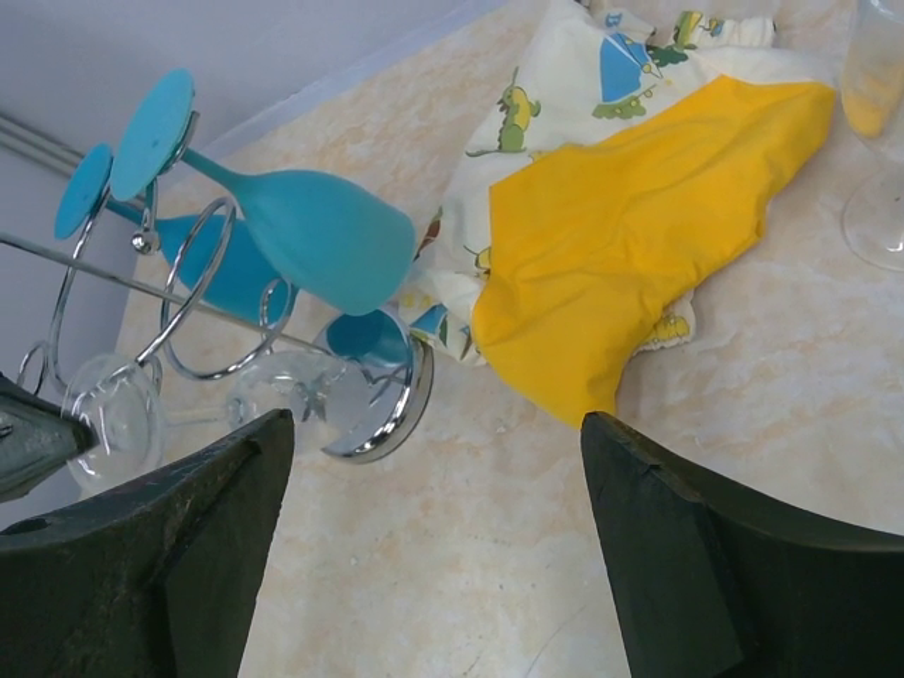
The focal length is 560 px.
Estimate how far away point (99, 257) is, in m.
0.87
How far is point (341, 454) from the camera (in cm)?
47.7
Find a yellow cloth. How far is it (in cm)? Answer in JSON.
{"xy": [610, 226], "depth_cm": 37.8}
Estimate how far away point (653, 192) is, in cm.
36.5
